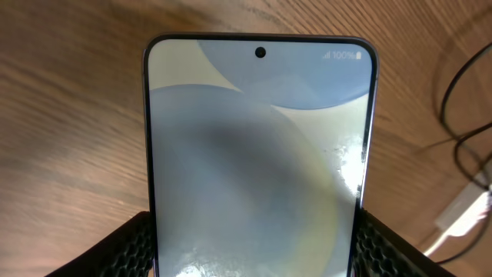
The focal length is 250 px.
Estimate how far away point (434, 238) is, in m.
0.44
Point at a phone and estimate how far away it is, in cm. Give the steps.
Position in the image: (258, 101)
Edges: (147, 155), (367, 155)
Apparent size = 367 - 147 = 220 px
Actual size ≈ 7.5 cm
Distance from the camera = focal length × actual size / apparent size = 250 × 7.5 / 220 = 8.5 cm
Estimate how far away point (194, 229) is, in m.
0.09
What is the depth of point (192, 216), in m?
0.09
